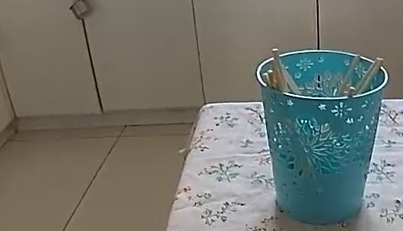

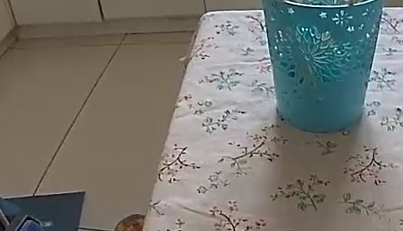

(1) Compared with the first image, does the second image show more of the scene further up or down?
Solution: down
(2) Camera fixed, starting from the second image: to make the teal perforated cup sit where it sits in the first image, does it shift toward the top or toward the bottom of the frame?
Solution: toward the bottom
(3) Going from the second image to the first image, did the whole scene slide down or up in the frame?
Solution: down
